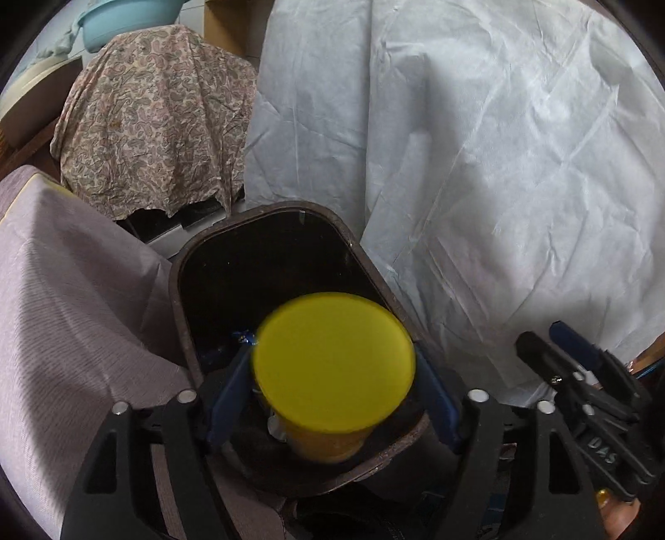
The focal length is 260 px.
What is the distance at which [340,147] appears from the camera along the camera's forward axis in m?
0.344

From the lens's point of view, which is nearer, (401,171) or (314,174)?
(401,171)

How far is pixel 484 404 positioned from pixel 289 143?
1.505ft

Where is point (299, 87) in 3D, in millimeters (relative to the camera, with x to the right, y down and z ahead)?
(-53, -294, 309)

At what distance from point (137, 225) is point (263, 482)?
84.6 centimetres

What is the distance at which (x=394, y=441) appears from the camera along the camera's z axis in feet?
0.630

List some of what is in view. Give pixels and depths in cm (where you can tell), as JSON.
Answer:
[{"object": "paisley cloth", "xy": [154, 125], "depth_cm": 41.3}, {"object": "yellow can", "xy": [335, 366], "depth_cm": 8.8}, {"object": "white sheet", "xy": [478, 166], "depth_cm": 17.0}, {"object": "dark brown bin", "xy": [266, 216], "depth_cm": 29.9}, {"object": "mauve cloth", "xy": [71, 299]}]

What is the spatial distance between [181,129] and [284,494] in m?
0.731

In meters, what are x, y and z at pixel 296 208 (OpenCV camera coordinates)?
(-0.046, -0.086, 0.304)

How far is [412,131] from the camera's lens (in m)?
0.223

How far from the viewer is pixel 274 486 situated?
0.495 ft

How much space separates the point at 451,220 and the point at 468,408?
0.650 ft

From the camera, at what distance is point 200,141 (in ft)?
1.801

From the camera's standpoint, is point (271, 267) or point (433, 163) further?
point (271, 267)

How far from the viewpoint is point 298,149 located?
400 millimetres

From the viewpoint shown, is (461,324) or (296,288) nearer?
(461,324)

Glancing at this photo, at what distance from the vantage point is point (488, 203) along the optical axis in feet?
0.584

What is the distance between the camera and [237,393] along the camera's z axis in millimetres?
86
